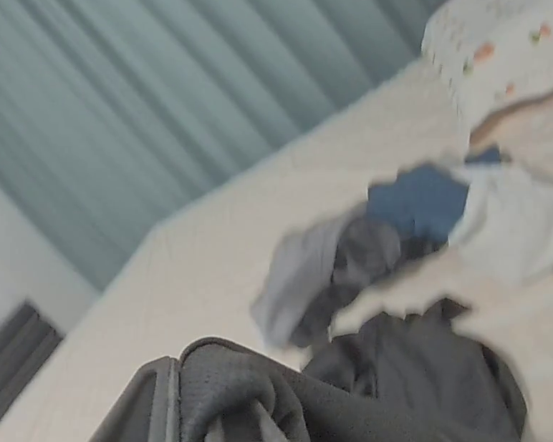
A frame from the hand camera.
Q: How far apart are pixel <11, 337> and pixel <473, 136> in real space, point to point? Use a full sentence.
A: Measured in 3D, the distance from pixel <11, 337> to pixel <473, 136> is 2.93 m.
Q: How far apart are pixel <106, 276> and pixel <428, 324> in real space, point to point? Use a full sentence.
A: Measured in 3D, the distance from pixel <106, 276> to pixel <428, 324> is 2.79 m.
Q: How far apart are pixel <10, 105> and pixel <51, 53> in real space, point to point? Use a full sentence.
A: Measured in 3D, the distance from pixel <10, 105> to pixel <51, 53> is 0.59 m.
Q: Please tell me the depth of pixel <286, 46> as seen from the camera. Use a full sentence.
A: Pixel <286, 46> has a depth from the camera of 1.49 m.
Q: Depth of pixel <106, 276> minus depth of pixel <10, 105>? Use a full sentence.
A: Compared with pixel <10, 105>, pixel <106, 276> is farther from the lens by 0.82 m.
